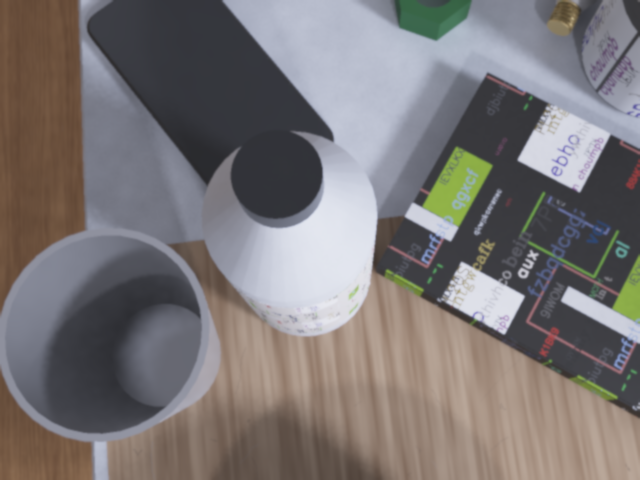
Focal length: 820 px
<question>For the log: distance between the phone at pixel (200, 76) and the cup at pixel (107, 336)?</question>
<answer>149 mm</answer>
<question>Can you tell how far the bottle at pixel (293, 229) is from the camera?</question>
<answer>282 mm</answer>
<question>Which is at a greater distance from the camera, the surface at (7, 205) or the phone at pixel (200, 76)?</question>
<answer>the surface at (7, 205)</answer>
